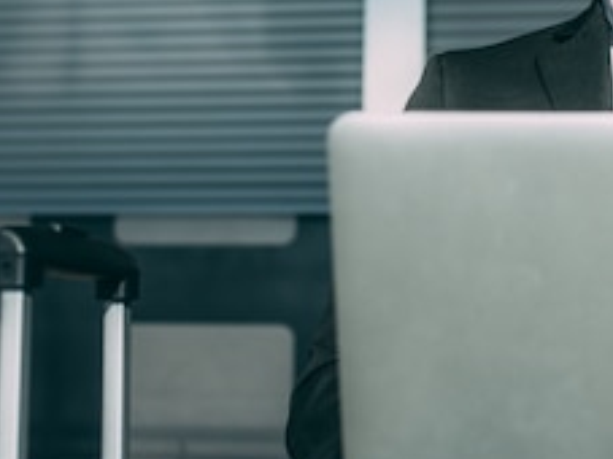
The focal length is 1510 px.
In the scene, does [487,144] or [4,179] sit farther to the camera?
[4,179]

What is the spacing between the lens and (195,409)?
4066 millimetres

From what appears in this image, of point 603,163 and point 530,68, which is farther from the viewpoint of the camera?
point 530,68

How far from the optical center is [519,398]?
750 millimetres

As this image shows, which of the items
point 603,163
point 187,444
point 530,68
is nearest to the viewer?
point 603,163

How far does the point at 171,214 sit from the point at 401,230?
3.49 metres

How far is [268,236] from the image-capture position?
4.11m

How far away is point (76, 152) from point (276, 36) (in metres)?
0.67

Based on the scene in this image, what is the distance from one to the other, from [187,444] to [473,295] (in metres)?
3.36

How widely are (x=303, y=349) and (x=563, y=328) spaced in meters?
3.37

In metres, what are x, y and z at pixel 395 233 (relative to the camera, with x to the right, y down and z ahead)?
(0.04, 0.00, 0.75)

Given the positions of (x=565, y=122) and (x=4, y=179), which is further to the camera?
(x=4, y=179)

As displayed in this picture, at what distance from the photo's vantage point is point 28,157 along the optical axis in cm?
447

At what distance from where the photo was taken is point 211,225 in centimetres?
416

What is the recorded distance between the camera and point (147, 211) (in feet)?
14.2

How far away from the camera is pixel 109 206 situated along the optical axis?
14.4 ft

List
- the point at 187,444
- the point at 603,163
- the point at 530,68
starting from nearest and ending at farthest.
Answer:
the point at 603,163
the point at 530,68
the point at 187,444

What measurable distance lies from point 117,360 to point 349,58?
2.87 metres

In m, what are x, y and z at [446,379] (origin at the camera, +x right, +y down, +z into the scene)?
(0.07, 0.08, 0.76)

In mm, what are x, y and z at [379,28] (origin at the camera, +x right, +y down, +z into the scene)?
(205, -568, 4242)

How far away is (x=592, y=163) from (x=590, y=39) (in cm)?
72

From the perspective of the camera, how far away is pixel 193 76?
4389 mm

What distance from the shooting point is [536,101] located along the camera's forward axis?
1384 mm
